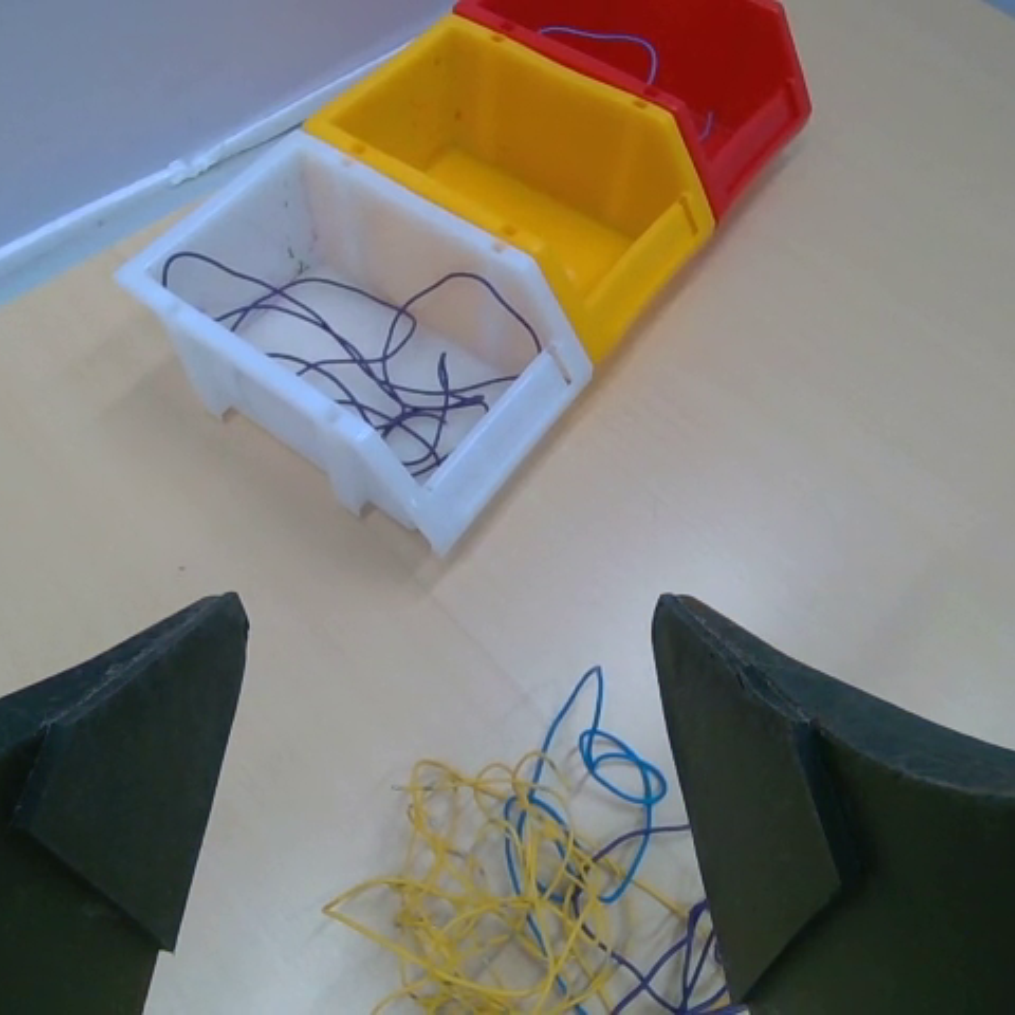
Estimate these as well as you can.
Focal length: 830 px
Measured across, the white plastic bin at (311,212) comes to 13 cm.
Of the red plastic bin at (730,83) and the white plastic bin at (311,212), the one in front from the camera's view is the white plastic bin.
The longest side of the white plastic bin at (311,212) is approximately 18 cm.
